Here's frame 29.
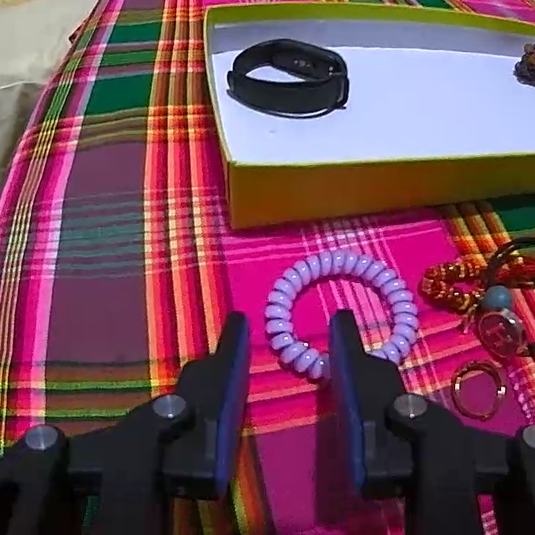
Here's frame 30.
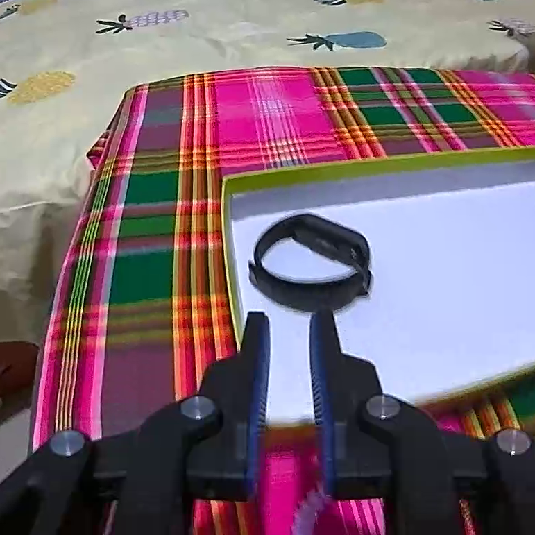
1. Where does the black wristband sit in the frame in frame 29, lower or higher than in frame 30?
Higher.
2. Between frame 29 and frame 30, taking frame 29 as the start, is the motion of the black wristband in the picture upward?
No.
